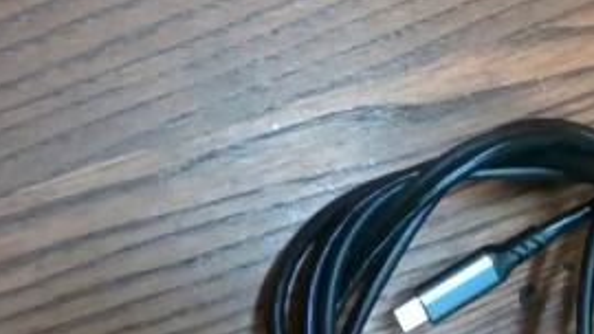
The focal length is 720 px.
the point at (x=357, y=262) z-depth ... 17 cm.
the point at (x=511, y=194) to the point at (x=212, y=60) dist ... 9 cm.
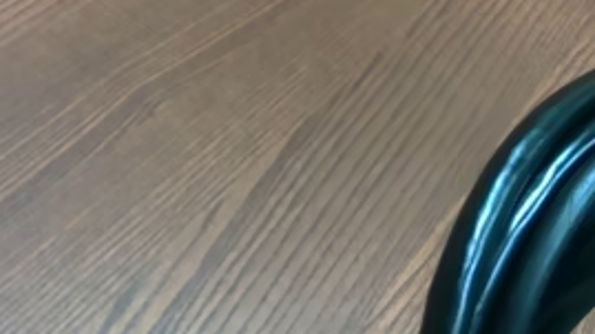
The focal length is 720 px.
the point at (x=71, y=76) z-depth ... 53 cm.
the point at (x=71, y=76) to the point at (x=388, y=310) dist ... 27 cm.
